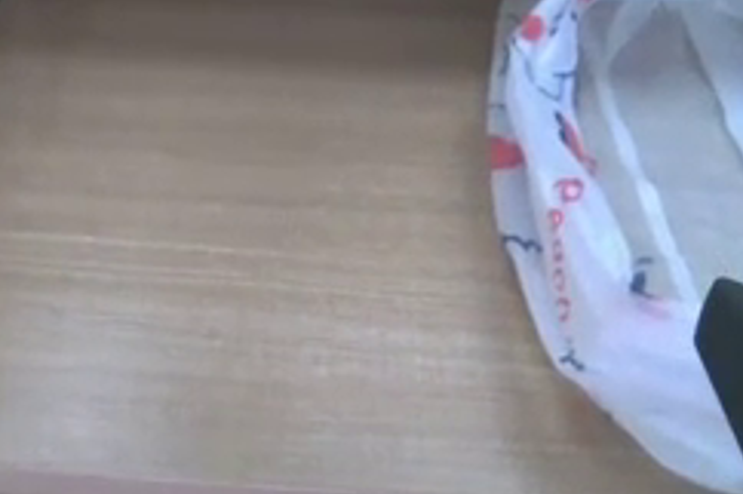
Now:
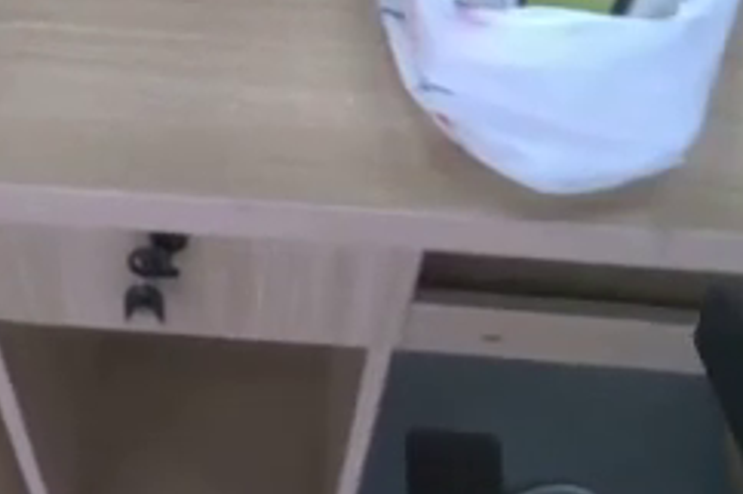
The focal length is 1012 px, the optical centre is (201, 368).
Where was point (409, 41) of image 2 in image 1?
[554, 296]
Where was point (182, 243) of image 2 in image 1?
out of view
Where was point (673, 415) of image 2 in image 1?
out of view
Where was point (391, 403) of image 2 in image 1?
out of view
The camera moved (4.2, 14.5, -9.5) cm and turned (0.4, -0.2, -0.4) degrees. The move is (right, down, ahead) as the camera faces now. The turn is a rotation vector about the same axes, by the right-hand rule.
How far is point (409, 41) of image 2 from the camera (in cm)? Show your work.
Match in image 1: (554, 296)
Lens distortion: small
Corrected for the turn = (554, 296) rotated by (-0.4, 0.2, 0.4) degrees = (558, 305)
Shift in y = 305 - 41 = 264 px
Pixels from centre = 305 - 368 = -63 px
Depth = (focal length * move down - pixels from centre * move ahead) / shift = (1012 * 14.5 - (-63) * (-9.5)) / 264 = (14674 - 598.5) / 264 = 14075.5 / 264 = 53.3 cm
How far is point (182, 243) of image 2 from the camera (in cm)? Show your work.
Match in image 1: out of view, so can't triangulate
Depth: about 57.2 cm
